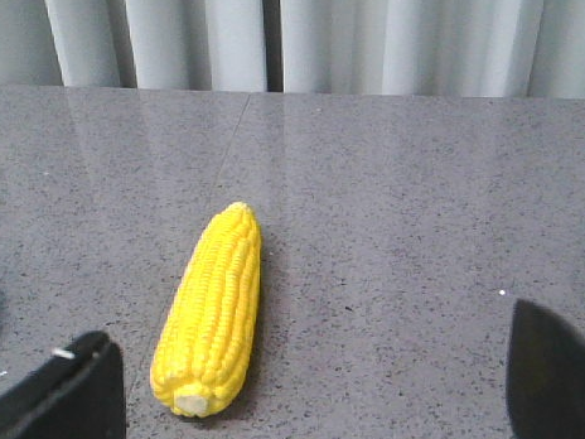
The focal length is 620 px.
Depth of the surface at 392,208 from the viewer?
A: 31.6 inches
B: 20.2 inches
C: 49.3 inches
B
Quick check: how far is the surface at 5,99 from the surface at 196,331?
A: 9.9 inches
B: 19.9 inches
B
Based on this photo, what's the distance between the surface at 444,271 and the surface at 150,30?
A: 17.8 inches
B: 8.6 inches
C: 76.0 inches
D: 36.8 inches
A
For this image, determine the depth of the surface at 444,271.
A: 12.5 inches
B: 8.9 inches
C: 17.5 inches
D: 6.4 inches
C
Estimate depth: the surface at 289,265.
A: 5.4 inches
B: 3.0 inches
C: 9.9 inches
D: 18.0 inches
D
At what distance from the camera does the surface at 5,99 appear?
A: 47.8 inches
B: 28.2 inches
B
